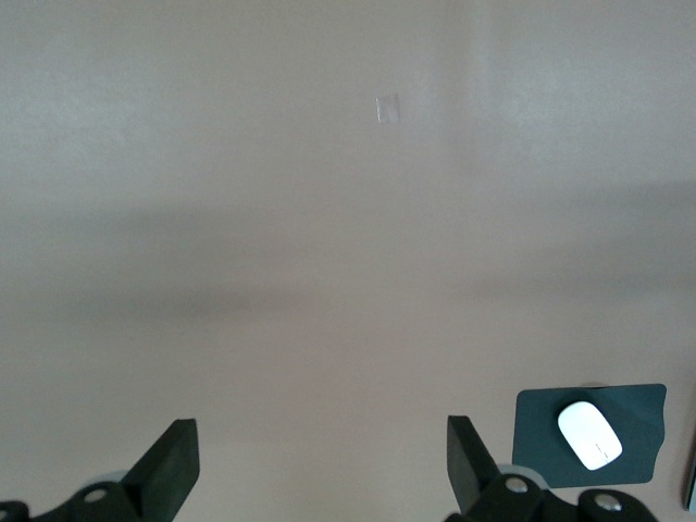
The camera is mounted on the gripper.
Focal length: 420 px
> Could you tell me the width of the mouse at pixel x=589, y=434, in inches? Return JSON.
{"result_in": 2.2}
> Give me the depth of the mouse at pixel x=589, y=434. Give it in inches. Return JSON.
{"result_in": 21.9}
